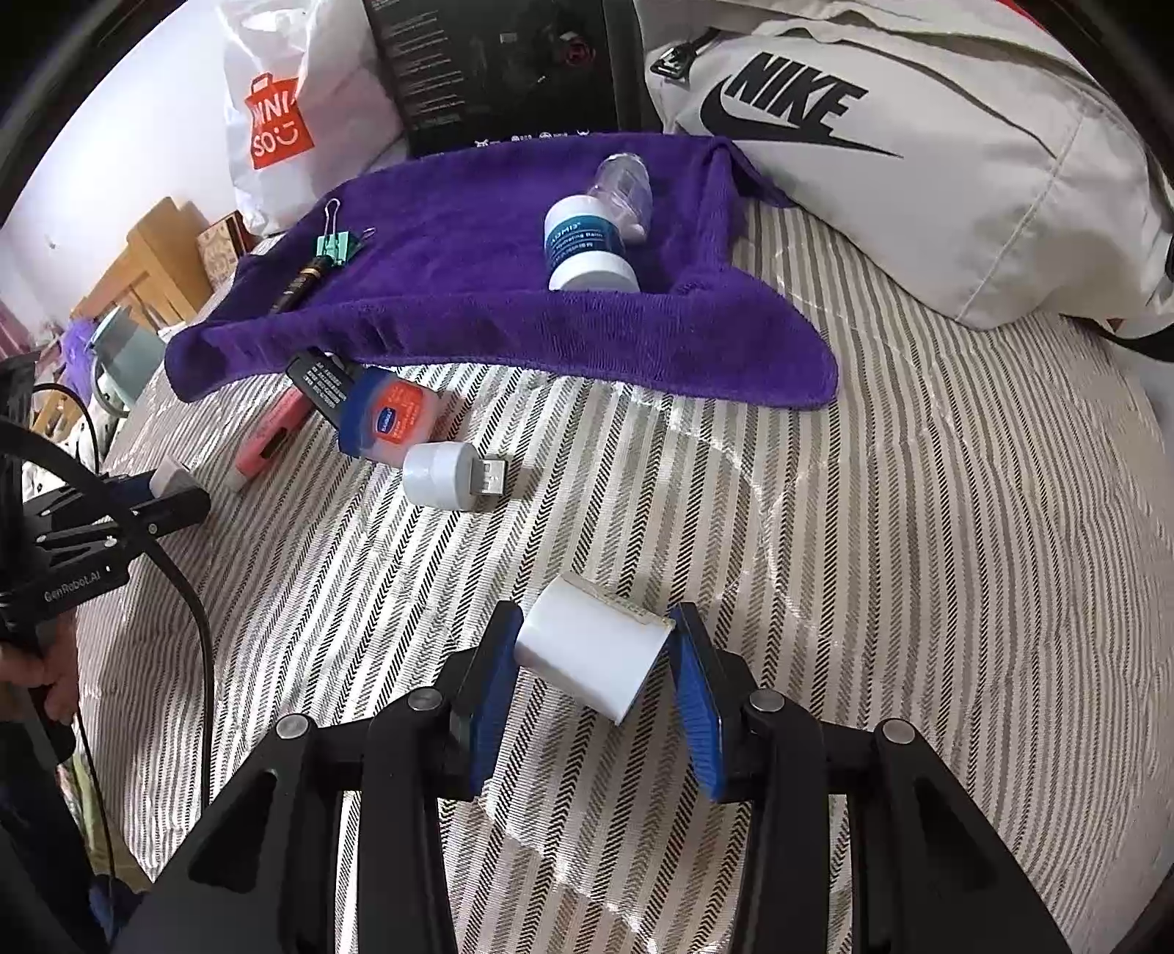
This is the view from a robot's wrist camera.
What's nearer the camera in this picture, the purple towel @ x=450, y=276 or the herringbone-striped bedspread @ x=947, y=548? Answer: The herringbone-striped bedspread.
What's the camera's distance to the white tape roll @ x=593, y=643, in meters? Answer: Around 0.099 m.
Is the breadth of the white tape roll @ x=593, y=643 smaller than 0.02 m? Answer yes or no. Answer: No.
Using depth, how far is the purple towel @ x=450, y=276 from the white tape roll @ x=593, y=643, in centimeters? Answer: Around 21.4 cm.
